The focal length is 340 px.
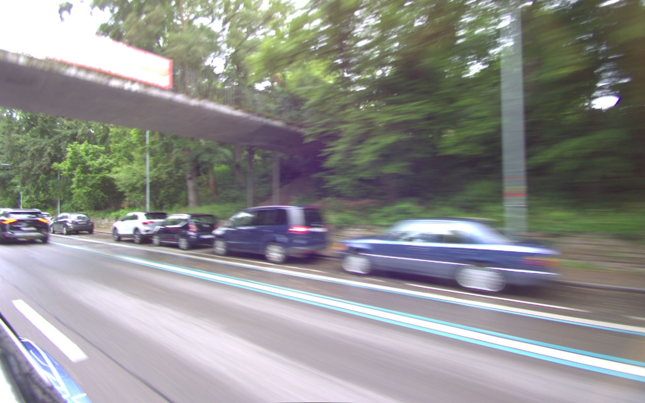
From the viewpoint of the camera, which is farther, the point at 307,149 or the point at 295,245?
the point at 307,149

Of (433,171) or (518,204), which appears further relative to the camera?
(433,171)

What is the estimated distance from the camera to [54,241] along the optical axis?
1529cm

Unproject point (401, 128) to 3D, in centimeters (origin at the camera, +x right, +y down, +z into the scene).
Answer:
(275, -230, 1097)

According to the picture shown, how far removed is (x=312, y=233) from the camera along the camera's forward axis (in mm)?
9857

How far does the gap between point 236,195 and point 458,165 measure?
49.2 ft

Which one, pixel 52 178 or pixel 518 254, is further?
pixel 52 178

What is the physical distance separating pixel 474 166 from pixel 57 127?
39788 millimetres

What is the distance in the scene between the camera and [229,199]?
23.1 m

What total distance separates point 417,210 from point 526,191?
3.68 metres

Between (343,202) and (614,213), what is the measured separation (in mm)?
10162

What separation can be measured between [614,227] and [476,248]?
453 centimetres

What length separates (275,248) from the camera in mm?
10000

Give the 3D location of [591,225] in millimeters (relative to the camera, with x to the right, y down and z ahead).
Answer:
(6956, 611, 8501)

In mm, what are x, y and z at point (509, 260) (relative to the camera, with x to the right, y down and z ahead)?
(3476, 1057, 6067)

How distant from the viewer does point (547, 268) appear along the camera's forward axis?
5785 mm

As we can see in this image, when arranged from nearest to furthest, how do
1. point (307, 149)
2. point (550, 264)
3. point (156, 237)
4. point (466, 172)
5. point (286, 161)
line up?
point (550, 264) < point (466, 172) < point (156, 237) < point (307, 149) < point (286, 161)

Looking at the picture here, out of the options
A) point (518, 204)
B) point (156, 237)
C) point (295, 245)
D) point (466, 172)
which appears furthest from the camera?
point (156, 237)

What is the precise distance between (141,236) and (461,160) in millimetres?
15673

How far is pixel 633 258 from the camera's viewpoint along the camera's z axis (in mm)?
7860

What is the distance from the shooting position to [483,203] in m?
11.1

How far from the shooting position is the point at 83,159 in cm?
2853

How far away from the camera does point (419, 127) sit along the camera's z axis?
1195cm
